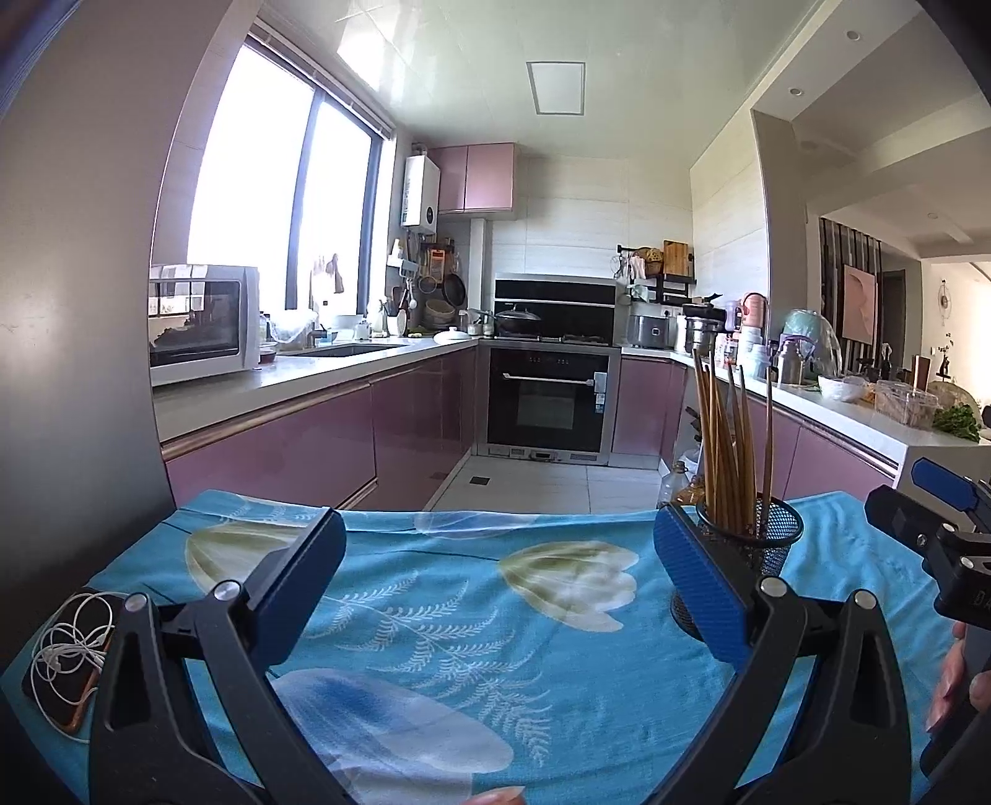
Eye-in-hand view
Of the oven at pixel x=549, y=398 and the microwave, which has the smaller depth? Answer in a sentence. The microwave is nearer.
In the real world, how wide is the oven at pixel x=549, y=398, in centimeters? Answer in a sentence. I'd put it at 89.3 cm.
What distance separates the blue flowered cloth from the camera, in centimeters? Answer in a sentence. It's 22.2 cm away.
